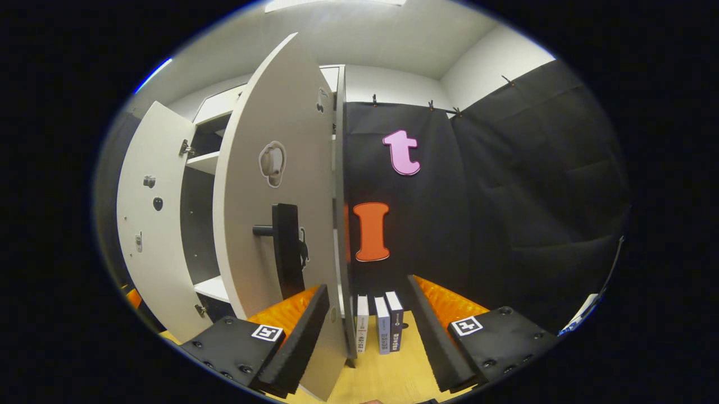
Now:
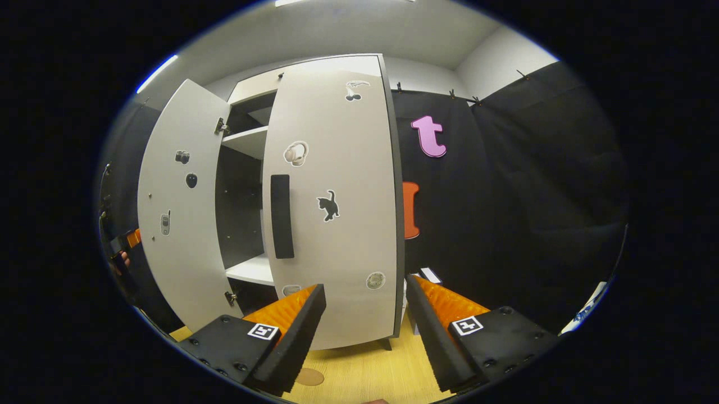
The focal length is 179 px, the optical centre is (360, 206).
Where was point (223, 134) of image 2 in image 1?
[188, 157]
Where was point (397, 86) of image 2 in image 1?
[373, 99]
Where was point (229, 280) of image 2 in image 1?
[197, 295]
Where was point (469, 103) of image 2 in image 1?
[449, 115]
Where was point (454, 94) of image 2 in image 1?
[433, 105]
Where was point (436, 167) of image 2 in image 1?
[408, 186]
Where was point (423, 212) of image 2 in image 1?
[393, 234]
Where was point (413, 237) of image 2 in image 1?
[381, 259]
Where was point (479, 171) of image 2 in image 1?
[456, 188]
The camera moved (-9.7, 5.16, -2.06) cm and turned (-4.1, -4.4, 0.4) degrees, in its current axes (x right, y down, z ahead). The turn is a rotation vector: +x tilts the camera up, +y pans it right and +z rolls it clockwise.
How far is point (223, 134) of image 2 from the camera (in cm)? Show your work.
Same point in image 1: (188, 157)
Lens distortion: too large to triangulate
Depth by eye ≈ 40.4 cm
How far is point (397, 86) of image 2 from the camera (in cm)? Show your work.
Same point in image 1: (373, 99)
Lens distortion: too large to triangulate
Depth by eye ≈ 95.8 cm
